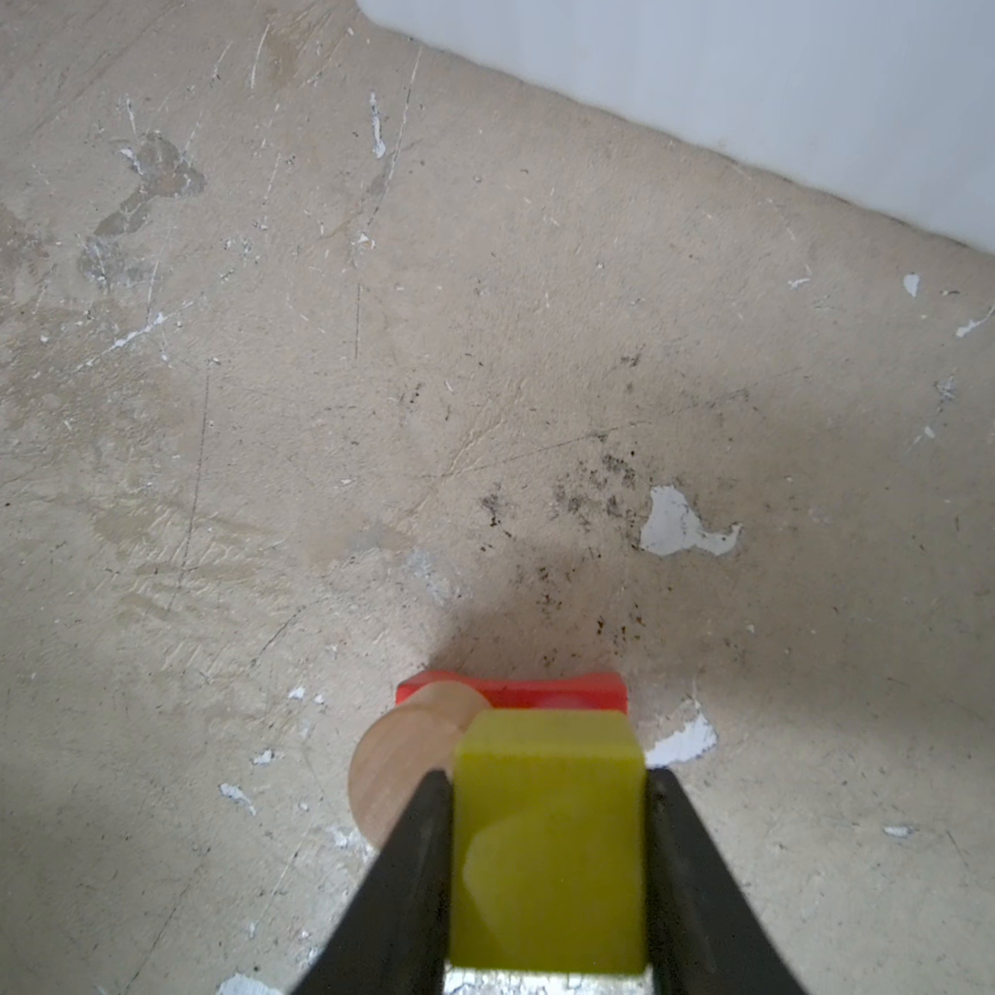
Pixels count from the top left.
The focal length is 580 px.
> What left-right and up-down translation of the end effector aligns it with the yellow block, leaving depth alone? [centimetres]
right by 0.2 cm, up by 1.0 cm
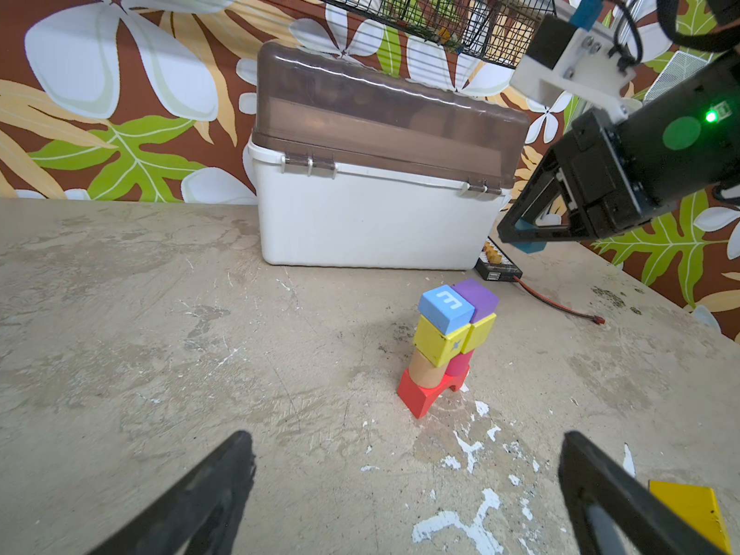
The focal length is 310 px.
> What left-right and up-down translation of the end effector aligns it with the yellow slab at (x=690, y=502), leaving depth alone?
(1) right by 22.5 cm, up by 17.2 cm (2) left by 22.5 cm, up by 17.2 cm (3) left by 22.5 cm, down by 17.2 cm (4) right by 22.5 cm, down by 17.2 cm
(4) right by 22.5 cm, down by 17.2 cm
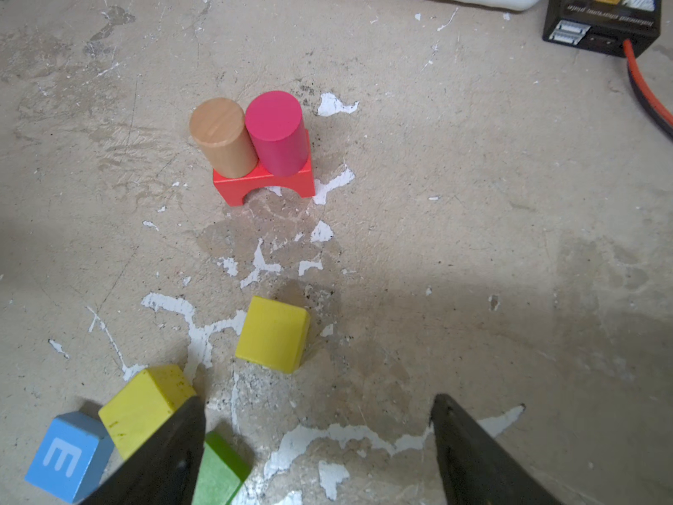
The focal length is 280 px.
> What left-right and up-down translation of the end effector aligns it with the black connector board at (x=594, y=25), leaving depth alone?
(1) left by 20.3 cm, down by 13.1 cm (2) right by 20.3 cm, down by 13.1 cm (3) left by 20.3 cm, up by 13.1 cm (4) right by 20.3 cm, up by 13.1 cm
(4) right by 20.3 cm, up by 13.1 cm
